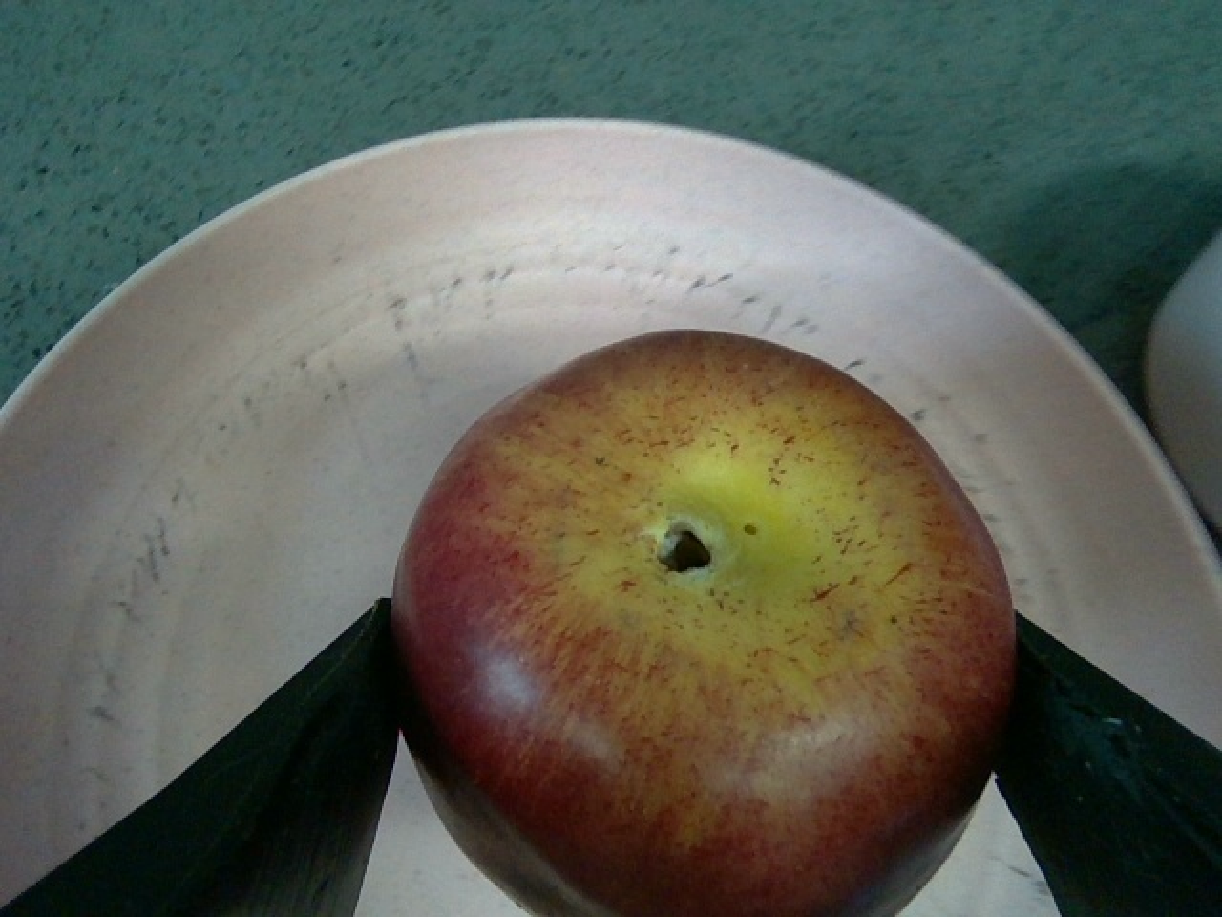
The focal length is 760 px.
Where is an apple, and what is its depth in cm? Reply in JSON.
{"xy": [701, 616], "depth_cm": 7.2}
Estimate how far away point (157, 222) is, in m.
0.18
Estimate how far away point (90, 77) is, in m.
0.19
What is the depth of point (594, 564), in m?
0.07
